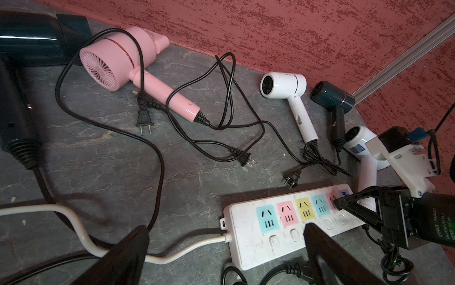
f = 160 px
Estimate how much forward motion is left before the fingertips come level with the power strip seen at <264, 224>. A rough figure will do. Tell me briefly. 10 centimeters more.
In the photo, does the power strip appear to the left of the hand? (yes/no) No
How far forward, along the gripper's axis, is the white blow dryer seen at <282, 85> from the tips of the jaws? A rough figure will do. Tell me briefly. Estimated 37 centimeters.
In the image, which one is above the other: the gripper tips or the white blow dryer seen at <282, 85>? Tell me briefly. The white blow dryer seen at <282, 85> appears above the gripper tips in the image.
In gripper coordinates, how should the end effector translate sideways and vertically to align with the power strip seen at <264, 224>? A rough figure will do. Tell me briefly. Move the gripper 6 centimeters right and 13 centimeters down.
